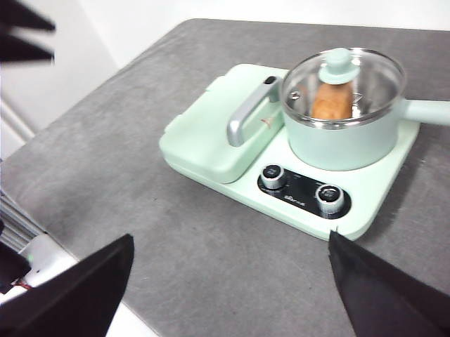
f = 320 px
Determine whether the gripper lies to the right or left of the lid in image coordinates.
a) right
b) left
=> b)
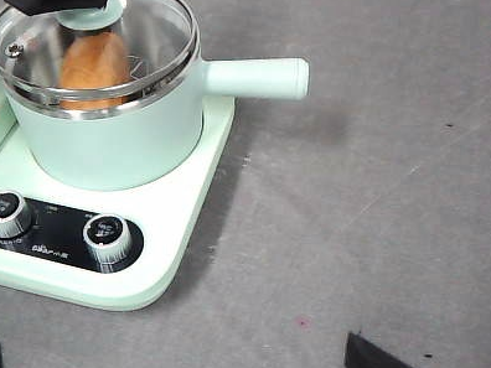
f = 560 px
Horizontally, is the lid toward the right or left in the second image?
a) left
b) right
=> a)
